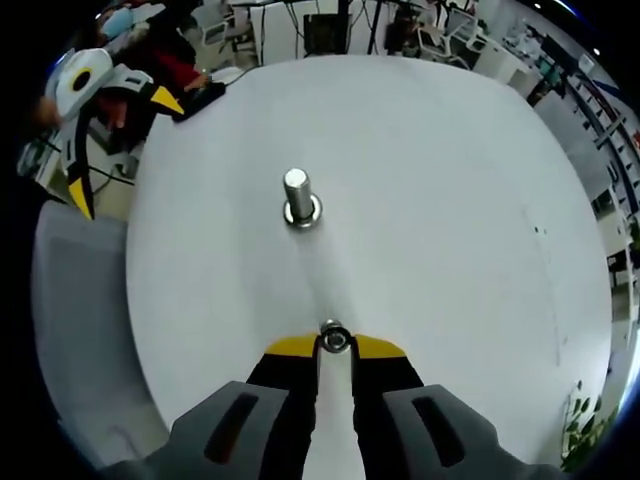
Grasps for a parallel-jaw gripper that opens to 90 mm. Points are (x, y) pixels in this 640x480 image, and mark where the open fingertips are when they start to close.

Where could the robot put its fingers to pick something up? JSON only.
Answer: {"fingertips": [[275, 202], [324, 197]]}

